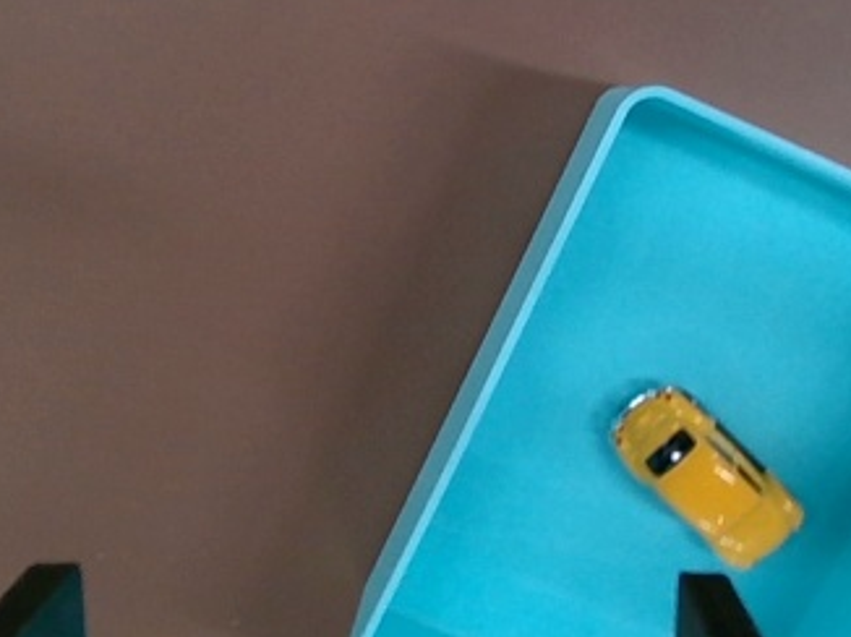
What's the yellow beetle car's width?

4.4 centimetres

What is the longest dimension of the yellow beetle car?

10.0 centimetres

